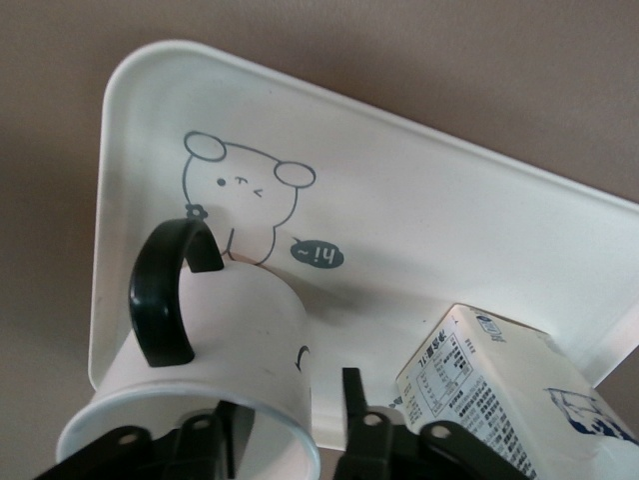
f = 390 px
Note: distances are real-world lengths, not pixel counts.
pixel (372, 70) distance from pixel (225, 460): 15.2 cm.
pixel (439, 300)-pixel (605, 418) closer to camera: Pixel (605, 418).
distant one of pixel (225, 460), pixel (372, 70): Pixel (372, 70).
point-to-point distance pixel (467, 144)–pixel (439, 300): 9.0 cm.
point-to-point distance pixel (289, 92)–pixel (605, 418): 19.5 cm.
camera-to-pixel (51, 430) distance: 26.2 cm.
